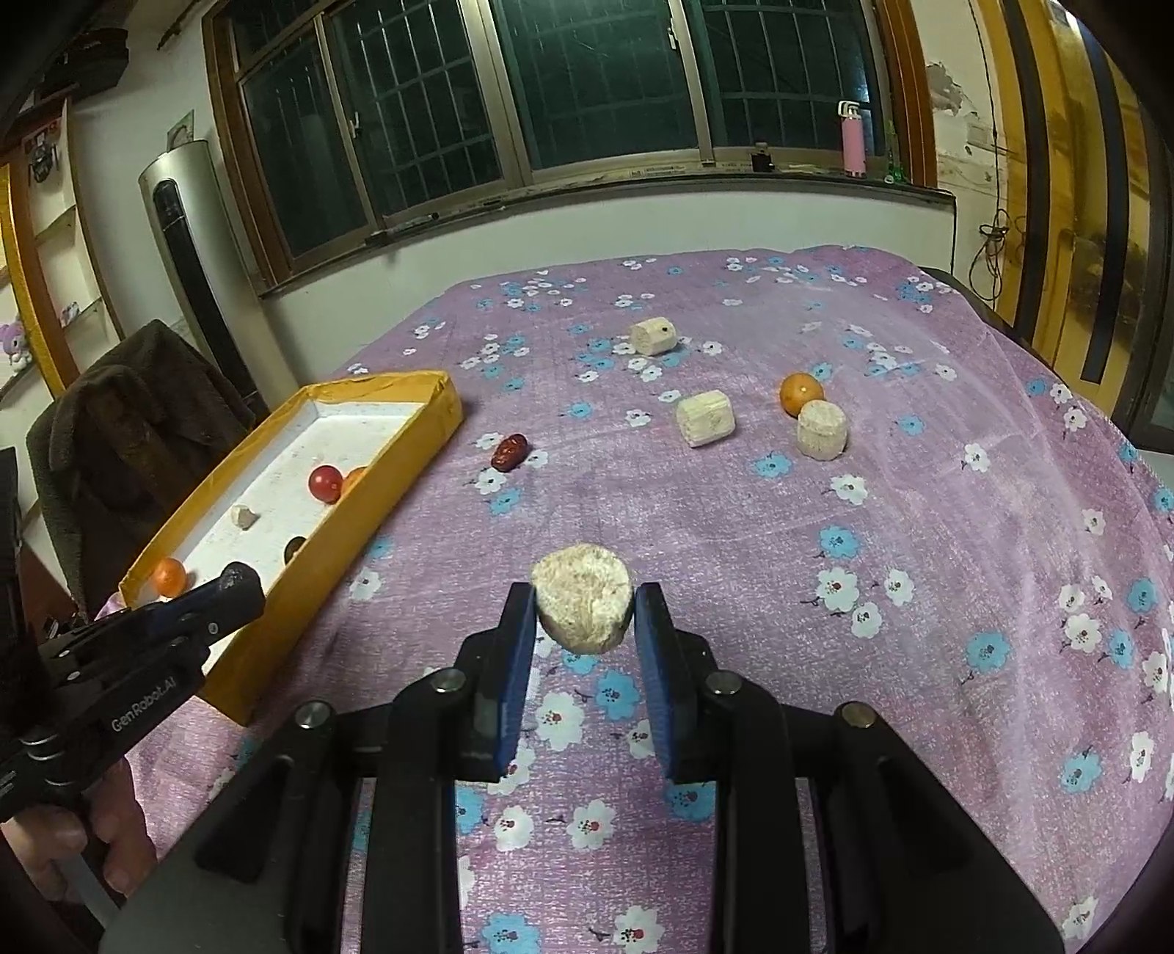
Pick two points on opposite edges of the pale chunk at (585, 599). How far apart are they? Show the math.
Actual size ≈ 3.0 cm
Opposite edges: (568, 546), (603, 653)
Size in pixels = √((603 − 568)² + (653 − 546)²) = 113 px
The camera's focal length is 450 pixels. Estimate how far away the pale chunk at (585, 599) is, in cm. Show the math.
Depth = focal length × actual size / size in pixels = 450 × 3.0 / 113 = 11.9 cm
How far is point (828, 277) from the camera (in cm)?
47.8
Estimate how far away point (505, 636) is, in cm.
9.0
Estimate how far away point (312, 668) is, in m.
0.200
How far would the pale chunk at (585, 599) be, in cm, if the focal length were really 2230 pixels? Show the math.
Depth = focal length × actual size / size in pixels = 2230 × 3.0 / 113 = 59.2 cm
